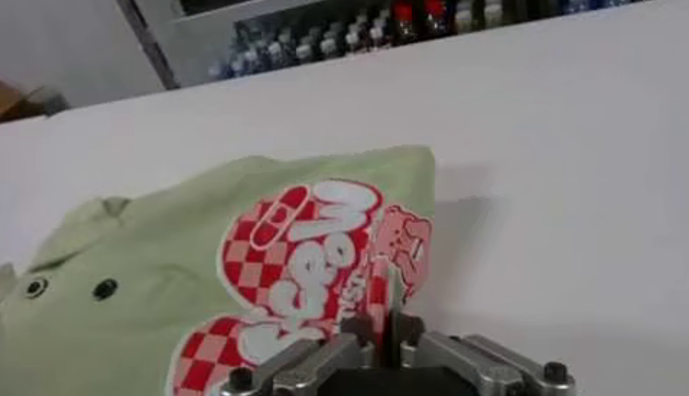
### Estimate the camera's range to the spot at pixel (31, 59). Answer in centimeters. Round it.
roughly 240 cm

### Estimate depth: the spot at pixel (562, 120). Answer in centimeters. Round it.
roughly 32 cm

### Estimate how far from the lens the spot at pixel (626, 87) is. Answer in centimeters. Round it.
roughly 33 cm

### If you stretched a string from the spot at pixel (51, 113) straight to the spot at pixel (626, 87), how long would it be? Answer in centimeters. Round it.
roughly 287 cm

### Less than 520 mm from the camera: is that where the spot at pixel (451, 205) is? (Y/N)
Y

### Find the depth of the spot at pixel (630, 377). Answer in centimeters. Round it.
roughly 18 cm

